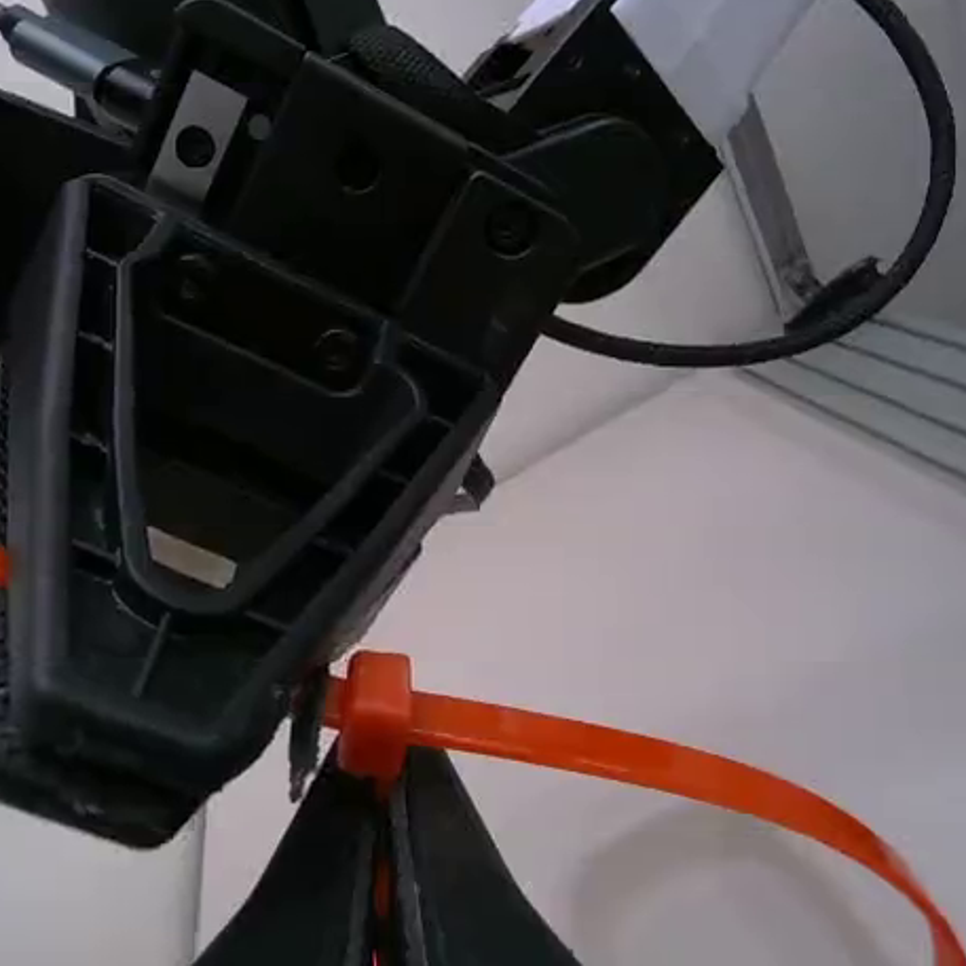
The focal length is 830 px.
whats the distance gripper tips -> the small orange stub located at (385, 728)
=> approx 19 mm
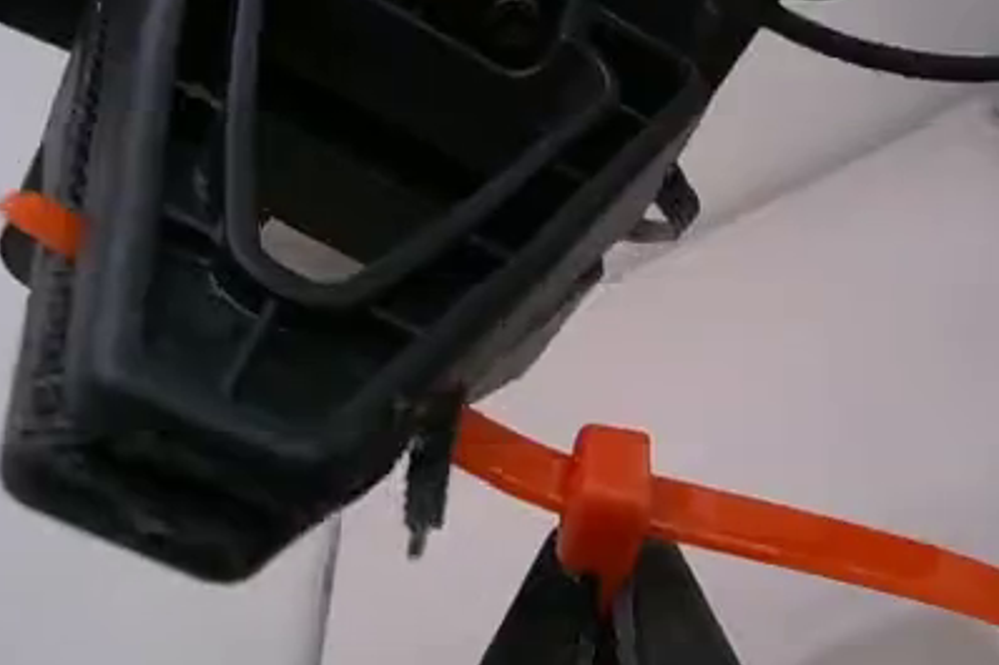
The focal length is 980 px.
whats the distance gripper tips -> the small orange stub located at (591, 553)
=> approx 18 mm
